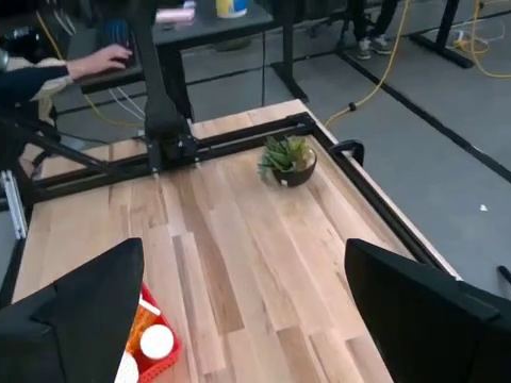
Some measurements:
- Not the pixel distance, the real one: how far is the white cap at pixel (158, 335) from the basket at pixel (150, 367)? Round it.
- 2 in
- 0.8 in: is the white cap at pixel (158, 335) wider than that?
- Yep
- What's the camera depth reading for the basket? Round it.
- 19 in
